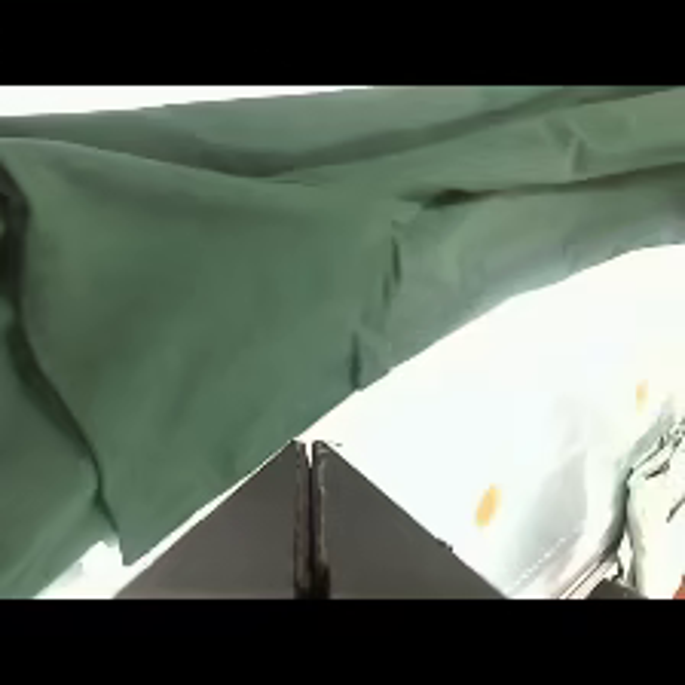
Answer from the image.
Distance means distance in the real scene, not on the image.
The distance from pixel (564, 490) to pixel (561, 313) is 7.7 in.
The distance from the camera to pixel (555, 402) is 24.6 in.
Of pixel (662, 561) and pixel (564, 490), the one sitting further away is pixel (662, 561).
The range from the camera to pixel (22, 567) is 11.5 in.
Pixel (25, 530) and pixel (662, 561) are 31.5 in apart.
